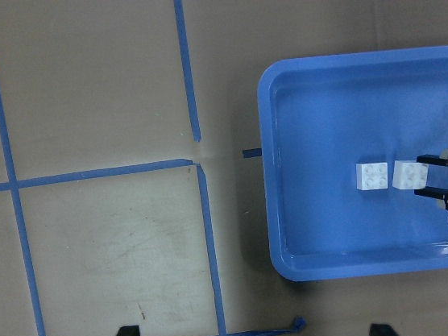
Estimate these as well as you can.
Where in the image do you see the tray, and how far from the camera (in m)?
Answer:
(x=315, y=161), 0.476 m
